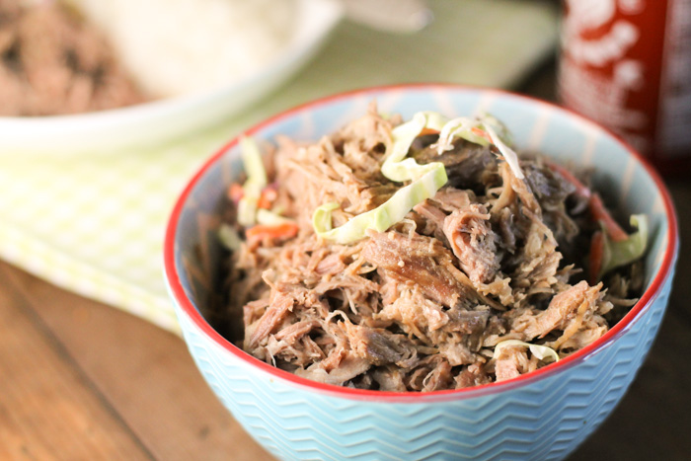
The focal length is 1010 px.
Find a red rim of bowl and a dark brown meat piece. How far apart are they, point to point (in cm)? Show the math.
Red rim of bowl: at (417, 395), depth ≈ 23.4 cm
Dark brown meat piece: at (419, 266), depth ≈ 25.7 cm
Gap in the image plane ≈ 2.9 cm
Depth gap = 25.7 − 23.4 = 2.3 cm
Total distance = √(gap in the image plane² + depth gap²) = √(2.9² + 2.3²) = 3.7 cm
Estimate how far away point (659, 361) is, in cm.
32.2
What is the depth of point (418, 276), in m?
0.26
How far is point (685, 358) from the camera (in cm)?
32.2
